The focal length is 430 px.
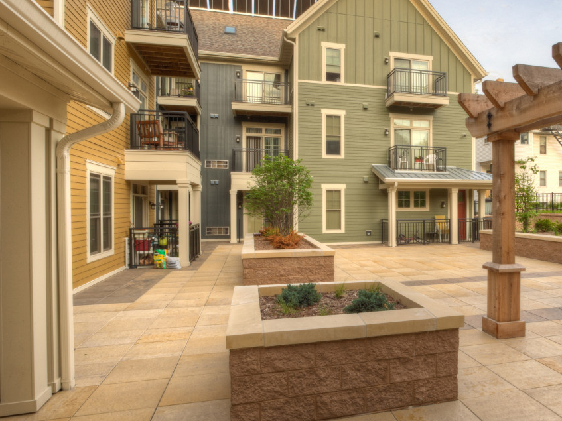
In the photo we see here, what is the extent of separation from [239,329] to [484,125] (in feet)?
12.1

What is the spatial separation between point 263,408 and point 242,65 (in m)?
17.2

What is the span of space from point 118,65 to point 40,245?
827 cm

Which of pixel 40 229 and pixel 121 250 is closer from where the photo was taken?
pixel 40 229

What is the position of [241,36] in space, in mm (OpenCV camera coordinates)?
(-1633, -8243, 21284)

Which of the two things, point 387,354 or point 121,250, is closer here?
point 387,354

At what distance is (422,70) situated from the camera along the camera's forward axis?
16141 mm

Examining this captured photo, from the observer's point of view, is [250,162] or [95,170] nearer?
[95,170]

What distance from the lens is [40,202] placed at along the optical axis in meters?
3.84

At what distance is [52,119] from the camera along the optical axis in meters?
4.03

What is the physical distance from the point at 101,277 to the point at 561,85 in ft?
30.3

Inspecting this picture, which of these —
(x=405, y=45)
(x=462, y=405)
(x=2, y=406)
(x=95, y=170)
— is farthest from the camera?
(x=405, y=45)

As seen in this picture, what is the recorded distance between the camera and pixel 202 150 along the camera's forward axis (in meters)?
18.6

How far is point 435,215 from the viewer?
640 inches

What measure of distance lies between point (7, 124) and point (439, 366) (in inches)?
148

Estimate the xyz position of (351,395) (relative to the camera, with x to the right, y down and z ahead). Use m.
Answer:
(0.55, 1.40, 3.23)

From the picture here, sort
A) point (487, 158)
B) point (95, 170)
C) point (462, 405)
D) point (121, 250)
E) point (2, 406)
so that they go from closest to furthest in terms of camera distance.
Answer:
point (462, 405)
point (2, 406)
point (95, 170)
point (121, 250)
point (487, 158)

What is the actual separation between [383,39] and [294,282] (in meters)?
11.8

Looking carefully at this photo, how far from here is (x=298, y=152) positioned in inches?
628

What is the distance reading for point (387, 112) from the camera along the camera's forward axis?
53.4 feet

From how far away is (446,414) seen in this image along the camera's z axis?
3.11 metres

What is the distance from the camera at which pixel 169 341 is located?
5.42 meters

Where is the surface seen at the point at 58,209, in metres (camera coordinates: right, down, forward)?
(-1.80, -0.01, 4.13)
